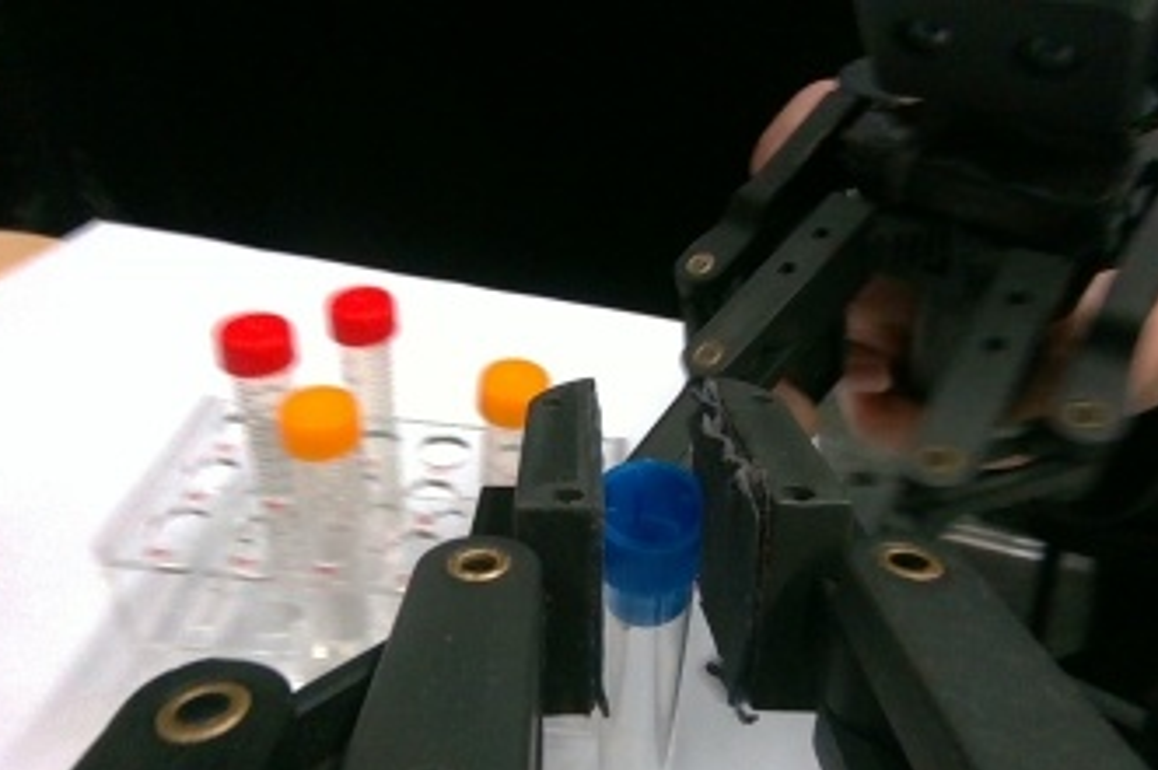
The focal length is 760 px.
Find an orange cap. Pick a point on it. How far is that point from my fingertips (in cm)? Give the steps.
Where the fingertips would meet: at (642, 471), depth ≈ 11.4 cm
Orange cap: at (316, 411), depth ≈ 19.7 cm
Ahead = object depth - fingertip depth = 19.7 - 11.4 = 8.3 cm
Right of the fingertips ≈ -7.7 cm
Down from the fingertips ≈ -1.0 cm
Straight-line distance = √(ahead² + right² + down²) = √(8.3² + (-7.7)² + (-1.0)²) = 11.4 cm
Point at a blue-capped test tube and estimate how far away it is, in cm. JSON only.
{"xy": [652, 488], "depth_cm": 9.2}
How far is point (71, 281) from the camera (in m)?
0.468
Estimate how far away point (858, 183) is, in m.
0.158
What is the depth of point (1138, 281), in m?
0.124
